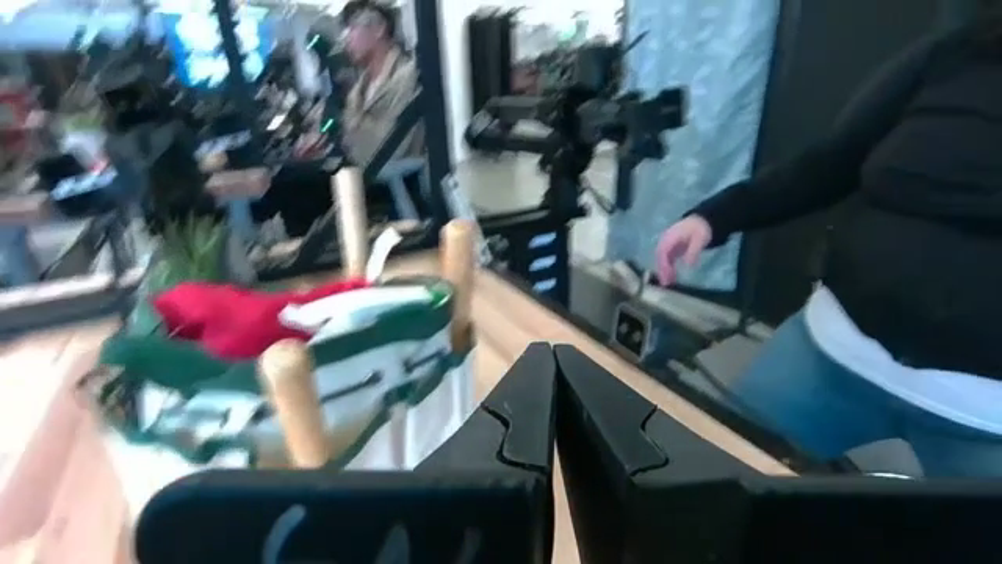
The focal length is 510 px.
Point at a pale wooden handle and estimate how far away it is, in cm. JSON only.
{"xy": [457, 240], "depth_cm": 32.1}
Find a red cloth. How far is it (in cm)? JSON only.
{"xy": [221, 315], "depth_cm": 29.3}
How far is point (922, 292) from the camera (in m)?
0.606
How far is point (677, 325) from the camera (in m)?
2.562
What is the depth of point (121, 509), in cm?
33.4
